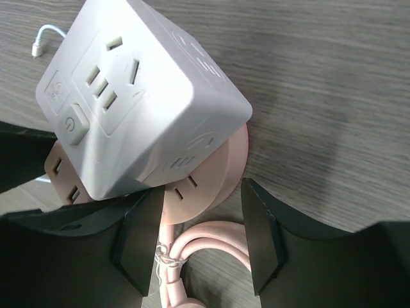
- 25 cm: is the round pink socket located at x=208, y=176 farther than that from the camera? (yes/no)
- No
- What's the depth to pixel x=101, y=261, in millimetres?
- Approximately 63 mm
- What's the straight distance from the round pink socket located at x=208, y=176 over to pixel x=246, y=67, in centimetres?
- Approximately 7.1 cm
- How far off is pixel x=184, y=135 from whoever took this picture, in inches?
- Approximately 3.4 in
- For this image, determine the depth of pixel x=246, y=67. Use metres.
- Approximately 0.151 m
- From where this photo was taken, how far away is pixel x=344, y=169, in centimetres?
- Approximately 13.1 cm
